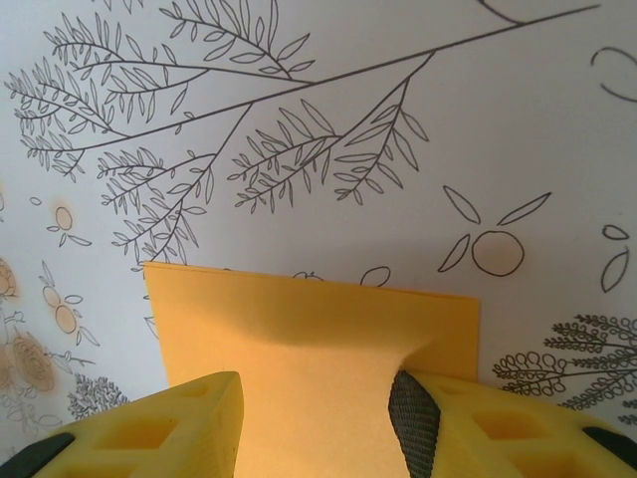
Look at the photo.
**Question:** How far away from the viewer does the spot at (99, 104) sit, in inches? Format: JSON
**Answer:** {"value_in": 4.2}

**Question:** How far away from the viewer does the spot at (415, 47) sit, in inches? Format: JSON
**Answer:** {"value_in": 2.8}

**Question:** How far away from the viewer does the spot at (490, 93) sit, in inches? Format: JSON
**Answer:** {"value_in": 2.6}

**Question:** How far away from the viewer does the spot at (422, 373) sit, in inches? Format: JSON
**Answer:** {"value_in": 3.4}

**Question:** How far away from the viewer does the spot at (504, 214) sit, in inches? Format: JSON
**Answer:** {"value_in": 2.8}

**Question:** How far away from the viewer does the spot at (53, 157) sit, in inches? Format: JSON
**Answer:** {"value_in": 4.8}

